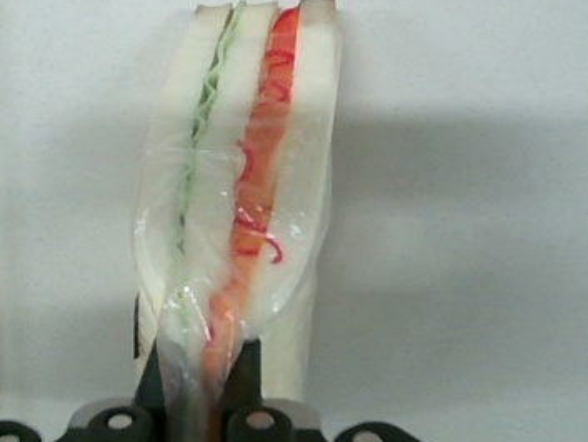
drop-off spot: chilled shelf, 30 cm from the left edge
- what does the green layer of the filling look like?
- it's a thin, wavy, ruffled strip.
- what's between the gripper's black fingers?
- the lower end of a plastic-wrapped sandwich is between the fingers.
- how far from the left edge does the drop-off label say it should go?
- the label says 30 cm from the left edge.
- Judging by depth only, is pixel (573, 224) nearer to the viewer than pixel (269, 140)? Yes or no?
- no
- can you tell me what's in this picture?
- a black gripper is holding a sandwich with green and orange fillings in clear wrap, against a plain whitish surface.
